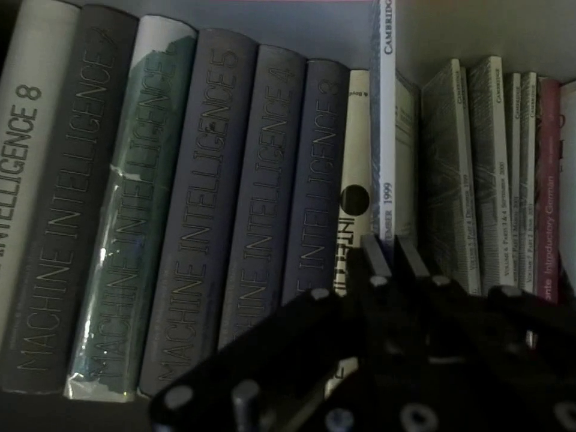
does the red-spined book at (549, 192) sit closer to the lens than the small book at (387, 138) does -> no
Depth estimate for pixel (494, 117), please. -> 262 millimetres
What's the camera's distance to pixel (21, 297)? -> 267 millimetres
Compute the depth of pixel (268, 196) in camera coordinates. -> 294 millimetres
How far away does pixel (128, 113) sit from the point where this was shot? -> 281 millimetres
Camera distance of pixel (406, 103)? -> 317 millimetres
How far does pixel (206, 215) lie from the point of view of this shot? -> 281 millimetres
